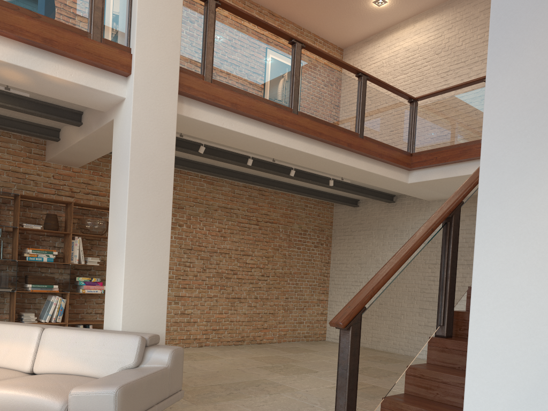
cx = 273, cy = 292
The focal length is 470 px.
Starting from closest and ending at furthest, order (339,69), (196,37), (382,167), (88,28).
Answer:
(88,28)
(196,37)
(382,167)
(339,69)

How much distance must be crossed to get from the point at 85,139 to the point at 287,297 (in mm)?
5213

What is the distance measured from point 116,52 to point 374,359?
3.48m

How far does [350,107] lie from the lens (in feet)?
20.3

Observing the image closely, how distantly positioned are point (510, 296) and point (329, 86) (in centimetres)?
507

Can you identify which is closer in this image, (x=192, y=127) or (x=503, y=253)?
(x=503, y=253)

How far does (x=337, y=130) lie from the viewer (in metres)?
5.96

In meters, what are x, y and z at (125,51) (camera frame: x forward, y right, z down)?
(4.19, -1.33, -2.16)

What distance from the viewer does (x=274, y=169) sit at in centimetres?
714

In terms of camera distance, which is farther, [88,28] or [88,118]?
[88,118]

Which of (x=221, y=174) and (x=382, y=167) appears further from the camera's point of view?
(x=221, y=174)

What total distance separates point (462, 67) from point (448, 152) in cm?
255

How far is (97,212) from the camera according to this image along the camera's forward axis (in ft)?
23.1

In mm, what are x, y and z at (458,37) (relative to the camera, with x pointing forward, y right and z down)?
(8095, 3199, -4429)

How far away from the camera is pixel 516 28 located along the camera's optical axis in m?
1.60

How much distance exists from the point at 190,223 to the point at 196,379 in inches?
130

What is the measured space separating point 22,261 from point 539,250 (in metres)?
6.55

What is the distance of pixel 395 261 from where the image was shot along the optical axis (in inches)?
116

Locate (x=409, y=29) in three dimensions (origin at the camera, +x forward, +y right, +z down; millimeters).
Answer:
(8871, 2580, -5007)

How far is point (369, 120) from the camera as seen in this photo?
21.2 ft

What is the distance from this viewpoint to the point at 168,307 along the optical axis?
7859mm

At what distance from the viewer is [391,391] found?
18.5 feet

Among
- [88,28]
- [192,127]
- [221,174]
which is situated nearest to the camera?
[88,28]
